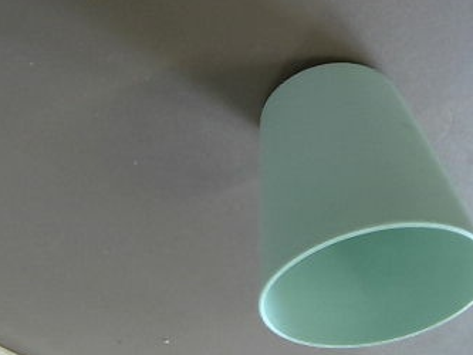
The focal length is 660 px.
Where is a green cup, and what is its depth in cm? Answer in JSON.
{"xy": [374, 254], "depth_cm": 25.6}
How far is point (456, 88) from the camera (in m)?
0.271
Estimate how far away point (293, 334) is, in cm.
23.0
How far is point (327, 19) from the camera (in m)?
0.238
